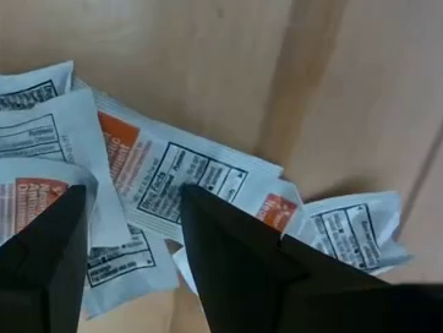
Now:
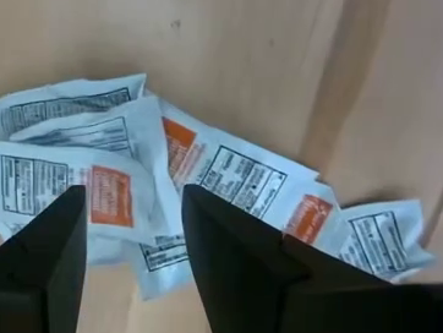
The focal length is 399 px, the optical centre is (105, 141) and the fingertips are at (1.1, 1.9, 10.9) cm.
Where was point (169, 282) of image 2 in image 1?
[114, 297]
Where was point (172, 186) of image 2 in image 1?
[115, 191]
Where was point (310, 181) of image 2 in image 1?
[273, 179]
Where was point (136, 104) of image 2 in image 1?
[65, 99]
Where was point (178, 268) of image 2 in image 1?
[123, 281]
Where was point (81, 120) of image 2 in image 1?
out of view
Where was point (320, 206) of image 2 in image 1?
[282, 205]
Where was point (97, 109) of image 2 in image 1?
[18, 108]
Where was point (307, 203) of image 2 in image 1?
[269, 203]
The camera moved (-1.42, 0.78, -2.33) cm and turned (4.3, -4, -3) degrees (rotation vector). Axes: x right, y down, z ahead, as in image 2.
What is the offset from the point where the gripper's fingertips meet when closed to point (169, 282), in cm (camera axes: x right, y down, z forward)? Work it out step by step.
Match in image 1: (114, 297)
Lens distortion: small
Without the rotation = (114, 297) rotated by (-4.3, 4, 3) degrees = (133, 334)
Shift in y = 334 - 282 = 52 px
Pixels from centre = 334 - 141 = 193 px
Depth = (focal length * move down - pixels from centre * move ahead) / shift = (399 * 0.78 - 193 * (-2.33)) / 52 = (311.22 - (-449.69)) / 52 = 760.91 / 52 = 14.6 cm
Right of the camera = (x - centre x) * depth / focal length = (169 - 105) * 14.6 / 399 = 2.3 cm
Down from the camera = (y - centre y) * depth / focal length = (282 - 141) * 14.6 / 399 = 5.2 cm
From the fingertips = (right, down, depth) - fingertips = (2.3, 5.2, 14.6) - (1.1, 1.9, 10.9) = (1.2, 3.3, 3.7) cm
If I closed now, would that point be between the fingertips? no
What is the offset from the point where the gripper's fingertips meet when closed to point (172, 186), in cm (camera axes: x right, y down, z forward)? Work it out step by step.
Match in image 1: (115, 191)
Lens distortion: small
Without the rotation = (115, 191) rotated by (-4.3, 4, 3) degrees = (140, 223)
Shift in y = 223 - 186 = 37 px
Pixels from centre = 223 - 141 = 82 px
Depth = (focal length * move down - pixels from centre * move ahead) / shift = (399 * 0.78 - 82 * (-2.33)) / 37 = (311.22 - (-191.06)) / 37 = 502.28 / 37 = 13.6 cm
Right of the camera = (x - centre x) * depth / focal length = (172 - 105) * 13.6 / 399 = 2.3 cm
Down from the camera = (y - centre y) * depth / focal length = (186 - 141) * 13.6 / 399 = 1.5 cm
From the fingertips = (right, down, depth) - fingertips = (2.3, 1.5, 13.6) - (1.1, 1.9, 10.9) = (1.2, -0.4, 2.7) cm
If I closed now, would that point be between the fingertips? no
